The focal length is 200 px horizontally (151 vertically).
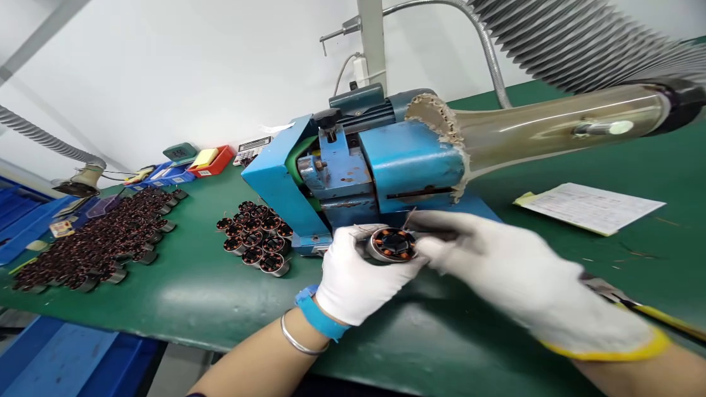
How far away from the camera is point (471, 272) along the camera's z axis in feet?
0.594

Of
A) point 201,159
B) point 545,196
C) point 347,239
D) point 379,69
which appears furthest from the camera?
point 201,159

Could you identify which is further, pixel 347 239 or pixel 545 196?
pixel 545 196

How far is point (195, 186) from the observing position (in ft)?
2.193

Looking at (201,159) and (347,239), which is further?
(201,159)

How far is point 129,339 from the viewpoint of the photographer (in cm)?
29.5

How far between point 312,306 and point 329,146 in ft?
0.877

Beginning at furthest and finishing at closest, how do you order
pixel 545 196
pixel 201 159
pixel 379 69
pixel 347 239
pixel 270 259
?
pixel 201 159 > pixel 379 69 > pixel 545 196 > pixel 270 259 > pixel 347 239

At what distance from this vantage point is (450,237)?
0.265 meters

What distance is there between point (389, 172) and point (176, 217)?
0.689 meters

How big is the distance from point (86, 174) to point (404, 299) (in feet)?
4.378

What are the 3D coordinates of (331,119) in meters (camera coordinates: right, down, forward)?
(-0.031, -0.149, 0.294)

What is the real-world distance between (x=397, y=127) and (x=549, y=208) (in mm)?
267

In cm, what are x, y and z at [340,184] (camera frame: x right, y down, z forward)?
(-1.5, -2.1, 23.5)

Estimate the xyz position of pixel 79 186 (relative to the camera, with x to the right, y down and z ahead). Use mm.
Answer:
(-1157, -76, 536)

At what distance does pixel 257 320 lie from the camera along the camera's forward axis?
0.903ft

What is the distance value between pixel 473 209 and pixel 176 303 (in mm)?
542

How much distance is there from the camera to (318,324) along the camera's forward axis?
0.641ft

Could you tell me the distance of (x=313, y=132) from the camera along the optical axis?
325 mm

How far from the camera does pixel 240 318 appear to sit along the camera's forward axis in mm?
274

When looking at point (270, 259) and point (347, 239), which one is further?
point (270, 259)

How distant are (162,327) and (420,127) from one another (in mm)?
577

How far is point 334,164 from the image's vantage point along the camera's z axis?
0.264 metres
